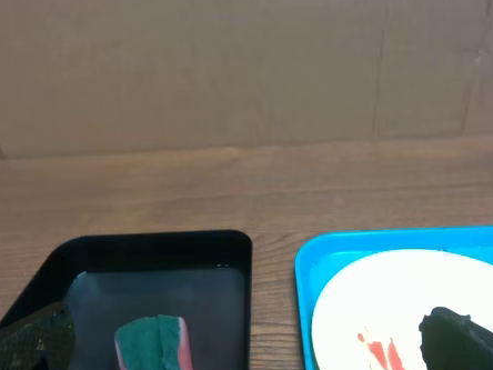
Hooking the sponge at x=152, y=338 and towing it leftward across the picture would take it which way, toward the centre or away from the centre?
Away from the centre
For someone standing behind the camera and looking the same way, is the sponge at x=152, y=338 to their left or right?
Left
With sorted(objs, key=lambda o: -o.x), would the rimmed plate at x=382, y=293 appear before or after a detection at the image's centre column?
Before
